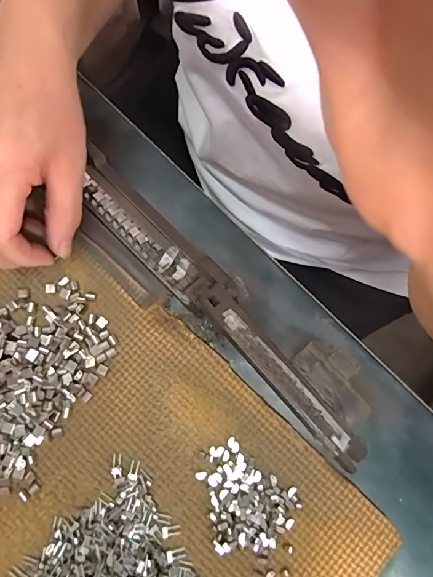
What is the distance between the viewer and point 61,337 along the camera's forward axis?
0.866 feet

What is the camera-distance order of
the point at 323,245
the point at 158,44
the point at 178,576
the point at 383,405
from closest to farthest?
1. the point at 178,576
2. the point at 383,405
3. the point at 323,245
4. the point at 158,44

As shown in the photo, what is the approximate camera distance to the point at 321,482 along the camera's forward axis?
25.4cm

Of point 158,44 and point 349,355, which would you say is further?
point 158,44

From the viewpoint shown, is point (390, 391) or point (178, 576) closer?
point (178, 576)

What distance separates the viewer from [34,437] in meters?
0.251

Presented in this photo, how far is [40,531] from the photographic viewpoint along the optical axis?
0.247 m

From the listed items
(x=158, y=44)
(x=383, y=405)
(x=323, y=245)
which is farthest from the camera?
(x=158, y=44)

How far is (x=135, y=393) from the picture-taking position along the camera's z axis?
10.31 inches

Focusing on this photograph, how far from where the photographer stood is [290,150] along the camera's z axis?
0.815 ft

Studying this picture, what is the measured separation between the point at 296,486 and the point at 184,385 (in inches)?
3.72

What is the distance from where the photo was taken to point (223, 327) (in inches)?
9.93

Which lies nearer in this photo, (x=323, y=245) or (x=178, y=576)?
(x=178, y=576)

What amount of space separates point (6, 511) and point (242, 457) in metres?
0.152

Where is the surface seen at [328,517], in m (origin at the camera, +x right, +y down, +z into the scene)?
(0.070, 0.144, 0.250)

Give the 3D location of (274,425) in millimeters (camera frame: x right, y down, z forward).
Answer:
(37, 90, 258)

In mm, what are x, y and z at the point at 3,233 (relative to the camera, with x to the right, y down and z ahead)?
(-119, -31, 222)

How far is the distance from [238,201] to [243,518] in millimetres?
264

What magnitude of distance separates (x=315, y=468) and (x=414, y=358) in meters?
0.866

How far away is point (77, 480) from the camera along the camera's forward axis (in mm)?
254

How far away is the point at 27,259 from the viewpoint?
24.0 cm

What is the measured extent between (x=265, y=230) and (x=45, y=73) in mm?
222

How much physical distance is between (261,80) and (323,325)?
0.163 metres
